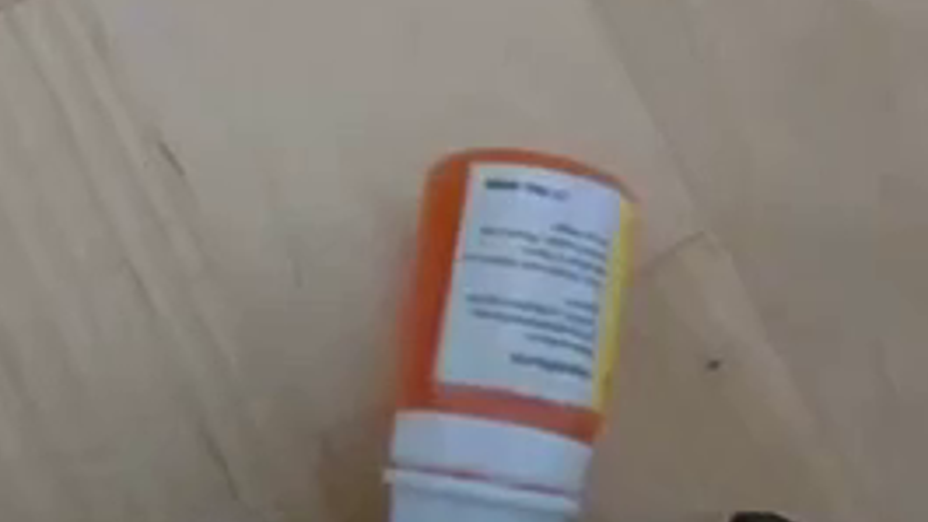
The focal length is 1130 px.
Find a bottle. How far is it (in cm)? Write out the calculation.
Location: (523, 215)
Endpoints: (396, 417), (590, 446)
Apparent size = sqrt((590 - 396)**2 + (446 - 417)**2) = 196 px
True size ~ 1.7 cm
Depth = focal length * true size / apparent size = 1130 * 1.7 / 196 = 9.8 cm
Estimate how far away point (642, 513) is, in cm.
10.9
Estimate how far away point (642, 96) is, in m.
0.113
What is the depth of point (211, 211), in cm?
10.8
